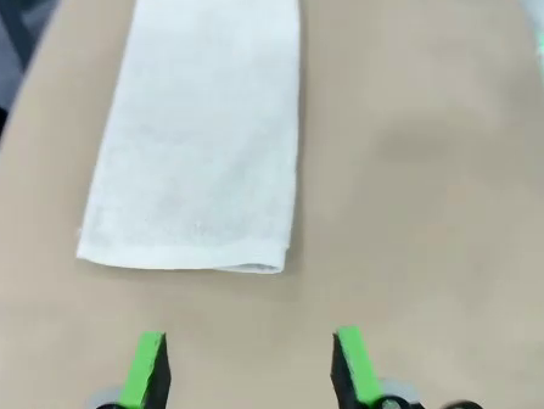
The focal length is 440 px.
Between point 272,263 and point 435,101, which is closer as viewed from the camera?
point 272,263

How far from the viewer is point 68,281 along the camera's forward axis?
0.34 m

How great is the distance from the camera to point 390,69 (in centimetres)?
44.1

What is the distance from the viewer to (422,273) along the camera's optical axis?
1.207 feet

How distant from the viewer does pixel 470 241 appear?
381 millimetres

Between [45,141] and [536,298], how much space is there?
0.50 metres

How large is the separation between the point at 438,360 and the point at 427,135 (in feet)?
0.70

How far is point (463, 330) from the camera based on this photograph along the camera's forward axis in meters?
0.35

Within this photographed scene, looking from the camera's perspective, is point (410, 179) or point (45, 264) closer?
point (45, 264)

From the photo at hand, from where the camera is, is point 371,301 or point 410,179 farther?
point 410,179

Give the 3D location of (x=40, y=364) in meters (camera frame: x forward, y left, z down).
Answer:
(0.317, 0.193, 0.132)

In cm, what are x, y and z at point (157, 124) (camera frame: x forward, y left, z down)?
(40.0, 10.6, -7.5)

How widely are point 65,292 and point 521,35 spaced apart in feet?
1.97

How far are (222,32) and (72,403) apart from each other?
0.39 meters

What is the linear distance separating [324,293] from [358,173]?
0.12 m

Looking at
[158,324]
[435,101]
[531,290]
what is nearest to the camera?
[158,324]

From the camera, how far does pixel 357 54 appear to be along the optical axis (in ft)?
1.46

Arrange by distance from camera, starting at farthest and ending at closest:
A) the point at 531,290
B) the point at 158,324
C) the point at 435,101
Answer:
the point at 435,101 > the point at 531,290 > the point at 158,324

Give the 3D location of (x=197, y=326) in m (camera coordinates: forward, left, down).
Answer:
(0.340, 0.059, 0.097)

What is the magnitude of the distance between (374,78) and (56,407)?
0.43 metres

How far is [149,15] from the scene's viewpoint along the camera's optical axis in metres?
0.45

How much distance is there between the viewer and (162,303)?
0.34 metres

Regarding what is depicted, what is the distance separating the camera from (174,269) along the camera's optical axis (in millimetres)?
354
